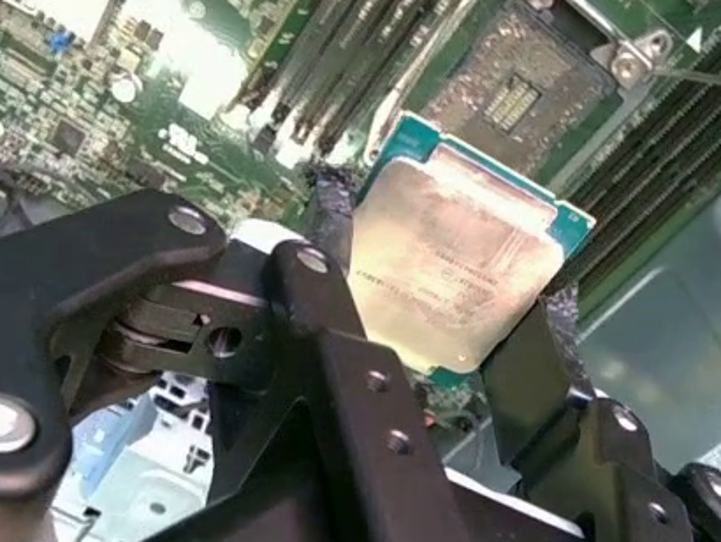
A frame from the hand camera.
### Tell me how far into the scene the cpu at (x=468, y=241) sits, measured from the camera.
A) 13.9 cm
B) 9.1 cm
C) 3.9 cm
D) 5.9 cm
A

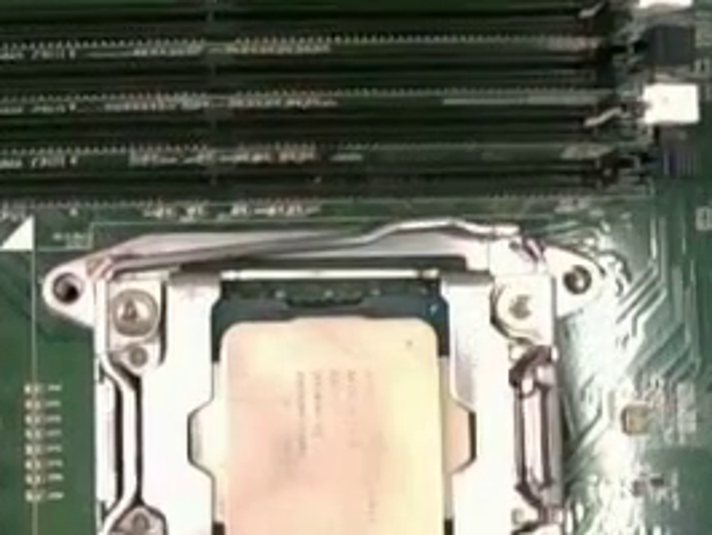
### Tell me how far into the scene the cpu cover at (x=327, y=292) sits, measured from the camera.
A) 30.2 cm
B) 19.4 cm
B

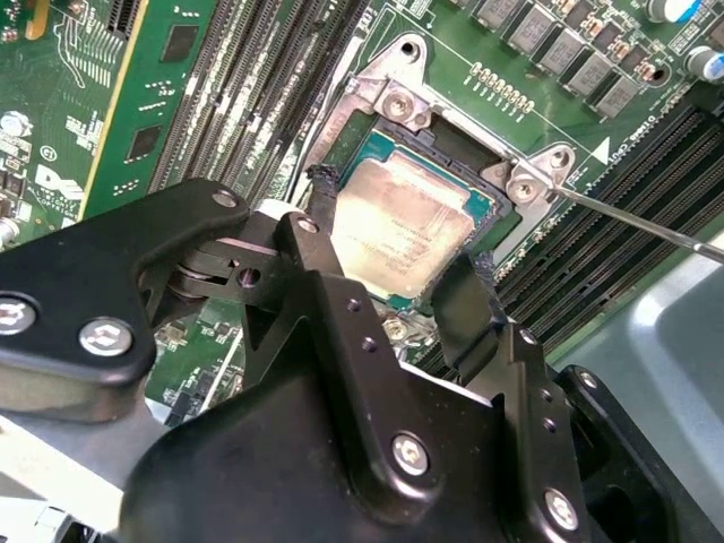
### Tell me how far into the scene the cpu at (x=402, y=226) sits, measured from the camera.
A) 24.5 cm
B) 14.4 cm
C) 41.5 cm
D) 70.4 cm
B

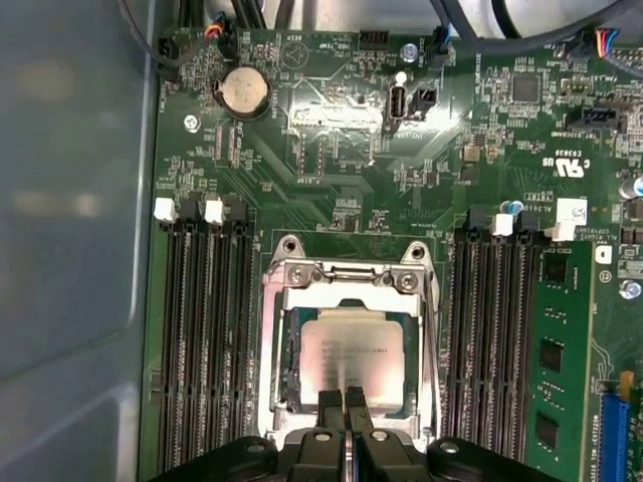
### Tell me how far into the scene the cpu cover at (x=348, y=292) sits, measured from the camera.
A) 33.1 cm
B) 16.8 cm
B

